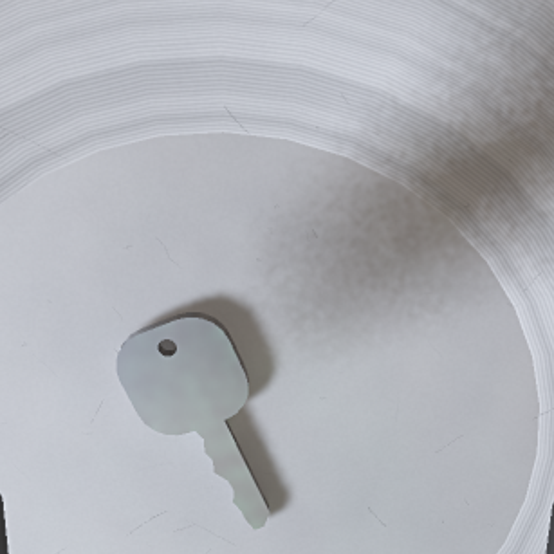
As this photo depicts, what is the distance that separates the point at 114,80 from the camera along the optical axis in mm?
138

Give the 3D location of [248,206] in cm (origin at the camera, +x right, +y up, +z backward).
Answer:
(-0.6, 1.4, -15.0)

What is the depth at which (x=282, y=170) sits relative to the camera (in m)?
0.148

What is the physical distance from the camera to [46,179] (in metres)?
0.149

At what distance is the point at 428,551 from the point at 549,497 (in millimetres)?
31

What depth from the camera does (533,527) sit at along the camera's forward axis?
0.175 metres

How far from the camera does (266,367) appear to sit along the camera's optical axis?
0.534 ft

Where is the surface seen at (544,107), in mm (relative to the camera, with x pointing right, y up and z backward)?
(48, 30, -134)

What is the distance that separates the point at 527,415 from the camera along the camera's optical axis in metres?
0.166

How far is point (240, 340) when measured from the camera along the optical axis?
160 mm

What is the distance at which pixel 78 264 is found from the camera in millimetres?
155
